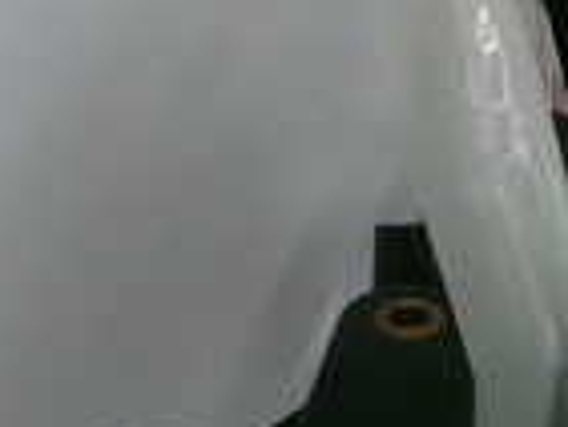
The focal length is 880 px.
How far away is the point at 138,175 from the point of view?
309 millimetres

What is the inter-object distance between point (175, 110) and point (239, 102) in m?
0.022

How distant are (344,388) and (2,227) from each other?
257 millimetres

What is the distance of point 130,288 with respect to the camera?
0.301 metres

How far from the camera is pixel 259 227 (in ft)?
0.991

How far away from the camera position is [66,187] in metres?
0.310

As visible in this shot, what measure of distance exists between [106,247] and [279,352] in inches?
2.66

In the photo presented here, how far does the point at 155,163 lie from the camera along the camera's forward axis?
0.309 meters

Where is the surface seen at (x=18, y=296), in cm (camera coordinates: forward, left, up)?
(30.4, 8.4, -2.6)

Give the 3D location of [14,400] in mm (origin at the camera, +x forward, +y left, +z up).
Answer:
(297, 83, -58)

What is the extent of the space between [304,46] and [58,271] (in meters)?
0.113

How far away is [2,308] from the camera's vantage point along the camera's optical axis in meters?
0.303

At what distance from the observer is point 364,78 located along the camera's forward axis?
0.310m

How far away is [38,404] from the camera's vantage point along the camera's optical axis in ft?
0.971

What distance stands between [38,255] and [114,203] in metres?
0.029

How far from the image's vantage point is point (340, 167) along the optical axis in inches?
11.97

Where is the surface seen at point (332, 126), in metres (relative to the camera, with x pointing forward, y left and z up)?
(0.307, -0.018, 0.031)
